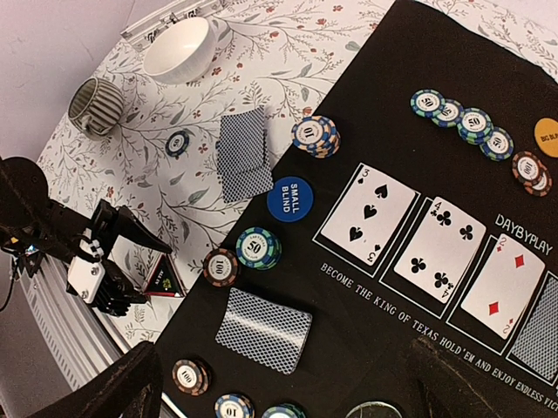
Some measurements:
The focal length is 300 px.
### Based on this photo, what's the distance between the white bowl at (178, 48) and the striped mug at (94, 104)? A rough figure will do.
The distance is about 16 cm.

### will need to grip the blue small-blind button, how wide is it
A rough figure will do.
roughly 5 cm

### How distant is the blue small-blind button at (290, 198) from the deck at (264, 329)? A rough figure will do.
~14 cm

### Of the deck and the white bowl, which lies nearer to the camera?
The deck is in front.

